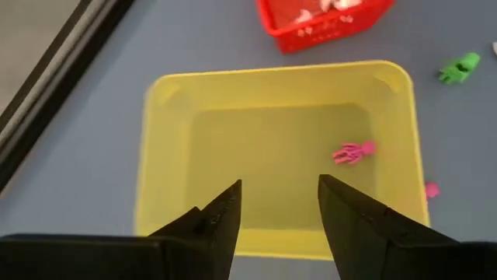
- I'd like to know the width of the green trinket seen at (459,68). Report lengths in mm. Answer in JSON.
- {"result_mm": 18}
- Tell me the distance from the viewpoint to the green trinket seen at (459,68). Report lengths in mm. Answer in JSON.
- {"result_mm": 199}
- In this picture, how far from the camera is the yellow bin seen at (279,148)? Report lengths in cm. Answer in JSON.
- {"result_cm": 23.2}
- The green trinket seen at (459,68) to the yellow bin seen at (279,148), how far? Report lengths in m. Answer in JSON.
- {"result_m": 0.157}
